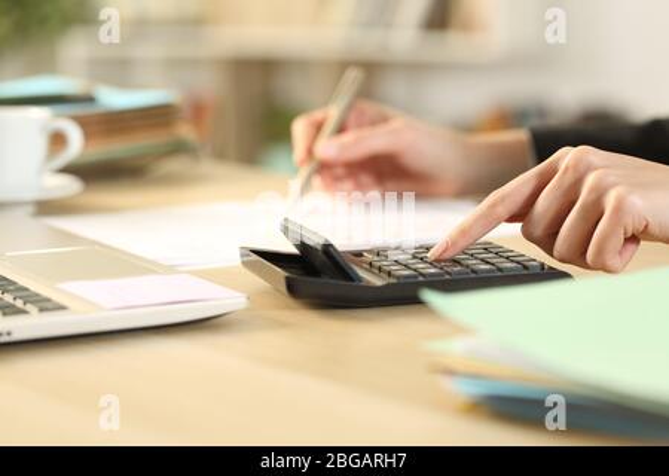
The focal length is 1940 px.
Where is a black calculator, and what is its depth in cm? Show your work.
Pixel: (384, 269)
Opposite edges: (244, 267), (568, 275)
Size in pixels = √((568 - 244)² + (275 - 267)²) = 324 px
True size ≈ 17.4 cm
Depth = focal length · true size / size in pixels = 1940 · 17.4 / 324 = 104.2 cm
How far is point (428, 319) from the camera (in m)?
1.014
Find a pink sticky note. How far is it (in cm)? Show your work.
Pixel: (147, 290)
Opposite edges: (60, 287), (240, 293)
Size in pixels = √((240 - 60)² + (293 - 287)²) = 180 px
True size ≈ 9.3 cm
Depth = focal length · true size / size in pixels = 1940 · 9.3 / 180 = 100.2 cm
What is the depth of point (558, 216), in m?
1.084
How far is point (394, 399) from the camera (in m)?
0.881
